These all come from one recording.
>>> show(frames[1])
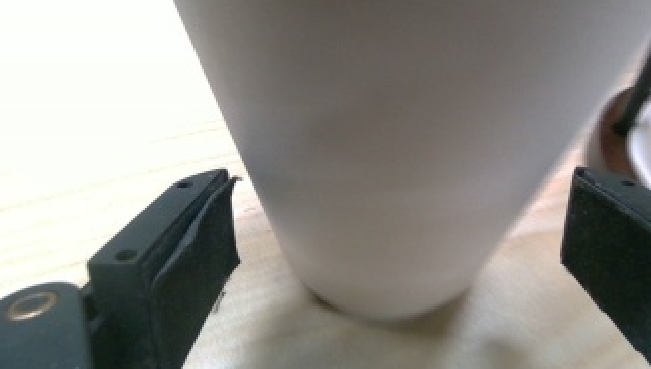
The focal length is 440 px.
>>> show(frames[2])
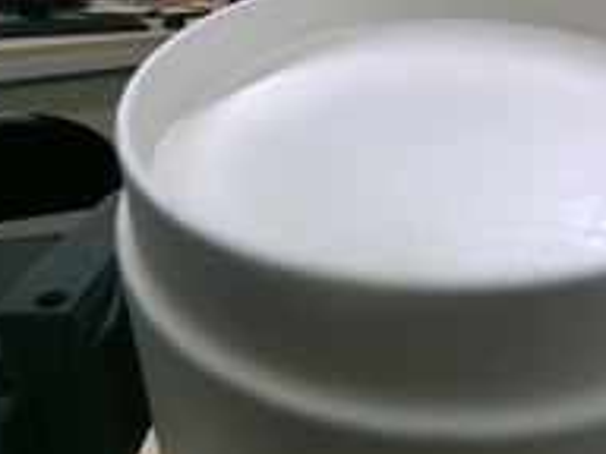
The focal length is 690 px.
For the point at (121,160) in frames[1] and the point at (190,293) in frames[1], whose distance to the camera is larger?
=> the point at (121,160) in frames[1]
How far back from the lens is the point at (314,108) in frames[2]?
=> around 8.6 centimetres
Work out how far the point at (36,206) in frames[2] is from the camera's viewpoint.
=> around 99.1 centimetres
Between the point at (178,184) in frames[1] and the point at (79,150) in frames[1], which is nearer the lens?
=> the point at (178,184) in frames[1]
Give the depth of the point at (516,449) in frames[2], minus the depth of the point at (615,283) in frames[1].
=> -2.7 centimetres
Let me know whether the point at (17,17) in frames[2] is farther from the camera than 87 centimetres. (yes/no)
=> yes
